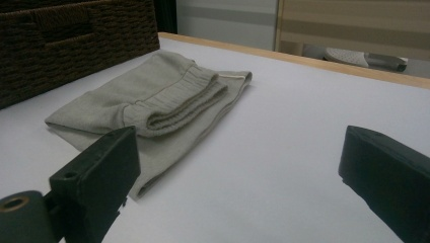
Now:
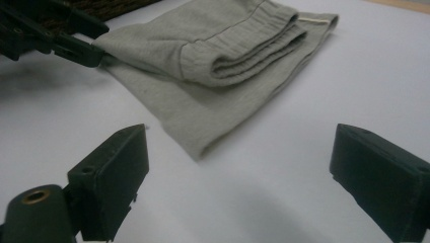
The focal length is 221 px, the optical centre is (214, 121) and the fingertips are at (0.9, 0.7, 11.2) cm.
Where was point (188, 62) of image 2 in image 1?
[129, 119]
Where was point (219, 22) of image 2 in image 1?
[157, 85]
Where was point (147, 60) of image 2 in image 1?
[95, 123]
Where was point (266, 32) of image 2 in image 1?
[193, 90]
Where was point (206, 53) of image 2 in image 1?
[142, 111]
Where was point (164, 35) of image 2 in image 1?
[112, 99]
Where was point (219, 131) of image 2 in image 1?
[154, 172]
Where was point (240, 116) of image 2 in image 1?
[172, 159]
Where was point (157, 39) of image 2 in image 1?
[105, 103]
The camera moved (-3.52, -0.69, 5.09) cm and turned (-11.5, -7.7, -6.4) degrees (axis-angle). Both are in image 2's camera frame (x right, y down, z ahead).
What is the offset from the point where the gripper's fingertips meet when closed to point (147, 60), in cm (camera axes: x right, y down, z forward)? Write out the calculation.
Same point in image 1: (95, 123)
Lens distortion: small, but there's too little parallax to triangulate reliably
Estimated depth: about 21.6 cm
Right of the camera = (x - centre x) * depth / focal length = (147 - 214) * 21.6 / 221 = -6.5 cm
Down from the camera = (y - centre y) * depth / focal length = (60 - 121) * 21.6 / 221 = -6.0 cm
From the fingertips = (right, down, depth) - fingertips = (-6.5, -6.0, 21.6) - (0.9, 0.7, 11.2) = (-7.4, -6.7, 10.4) cm
Between the fingers? no
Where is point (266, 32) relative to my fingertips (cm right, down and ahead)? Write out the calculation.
Same point in image 1: (193, 90)
Lens distortion: small
Without the rotation = (193, 90) rotated by (11.5, 7.7, 6.4) degrees = (229, 42)
Parallax in x = 229 - 266 = -37 px
Pixels from centre = 229 - 214 = 15 px
Depth = (focal length * move right - pixels from centre * move ahead) / parallax = (221 * (-3.52) - 15 * 5.09) / (-37) = (-777.92 - 76.35) / (-37) = -854.27 / (-37) = 23.1 cm
Right of the camera = (x - centre x) * depth / focal length = (266 - 214) * 23.1 / 221 = 5.4 cm
Down from the camera = (y - centre y) * depth / focal length = (32 - 121) * 23.1 / 221 = -9.3 cm
From the fingertips = (right, down, depth) - fingertips = (5.4, -9.3, 23.1) - (0.9, 0.7, 11.2) = (4.5, -10.0, 11.9) cm
Between the fingers? no
